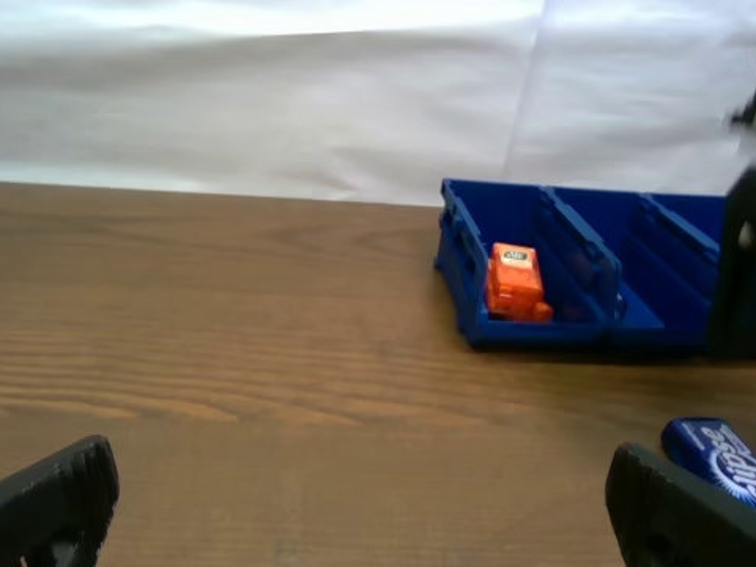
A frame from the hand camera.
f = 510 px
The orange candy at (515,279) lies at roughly 406 mm from the camera.
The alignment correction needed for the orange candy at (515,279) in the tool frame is 111 mm to the right and 104 mm down.
